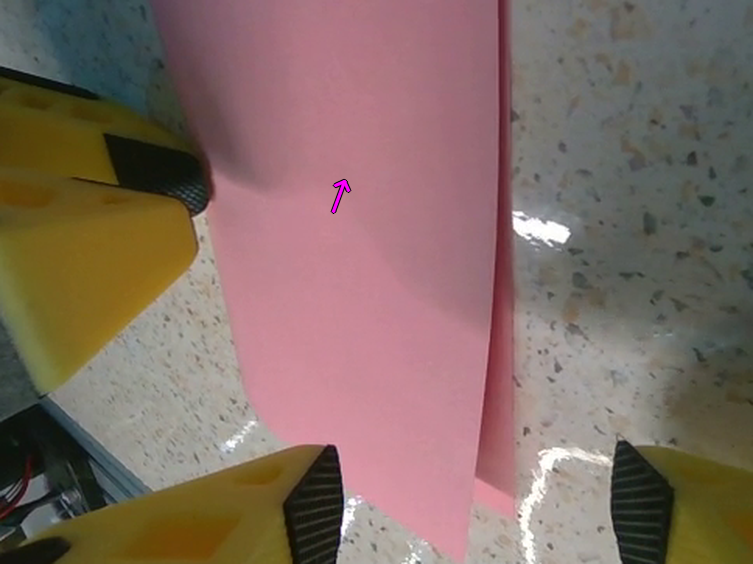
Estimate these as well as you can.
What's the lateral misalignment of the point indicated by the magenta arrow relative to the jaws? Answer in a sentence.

Lining my fingers up with the point indicated by the magenta arrow takes a sideways move of 2.6 centimetres to the left.

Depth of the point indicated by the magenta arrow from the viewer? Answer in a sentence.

Looking through the camera, the point indicated by the magenta arrow is about 12.2 centimetres away.

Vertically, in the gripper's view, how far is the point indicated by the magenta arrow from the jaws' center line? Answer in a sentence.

The vertical component of the point indicated by the magenta arrow's offset from the gripper axis, in the wrist image, is 3.0 centimetres up.

